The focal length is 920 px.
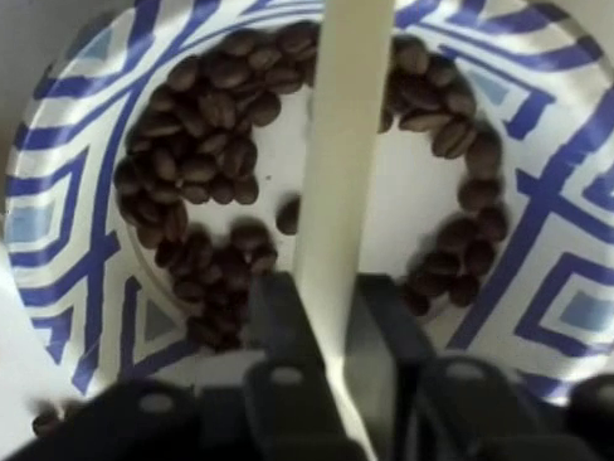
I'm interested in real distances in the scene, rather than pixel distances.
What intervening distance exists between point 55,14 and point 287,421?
14.9 cm

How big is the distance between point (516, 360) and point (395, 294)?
94mm

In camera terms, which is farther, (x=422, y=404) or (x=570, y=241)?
(x=570, y=241)

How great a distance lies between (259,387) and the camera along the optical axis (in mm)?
127

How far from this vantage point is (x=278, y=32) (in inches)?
8.74

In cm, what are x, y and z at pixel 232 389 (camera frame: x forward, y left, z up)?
(13.4, 1.1, -2.3)

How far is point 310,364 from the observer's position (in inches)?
5.30

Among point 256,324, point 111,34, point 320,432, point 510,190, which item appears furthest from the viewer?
point 510,190

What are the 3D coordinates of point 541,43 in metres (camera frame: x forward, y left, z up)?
(0.195, -0.046, 0.038)

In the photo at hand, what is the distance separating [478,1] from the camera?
19.0 centimetres

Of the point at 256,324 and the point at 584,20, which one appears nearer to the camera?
the point at 256,324

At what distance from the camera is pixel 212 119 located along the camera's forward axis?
0.747 feet

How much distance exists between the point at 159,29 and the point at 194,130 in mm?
45

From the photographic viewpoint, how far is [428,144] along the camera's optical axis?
0.792 ft

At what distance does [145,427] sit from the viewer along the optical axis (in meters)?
0.113

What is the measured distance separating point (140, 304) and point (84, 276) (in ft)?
0.080

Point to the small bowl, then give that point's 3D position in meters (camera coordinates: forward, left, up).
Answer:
(62,193), at (0.212, 0.058, 0.009)

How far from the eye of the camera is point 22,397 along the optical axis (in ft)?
0.933
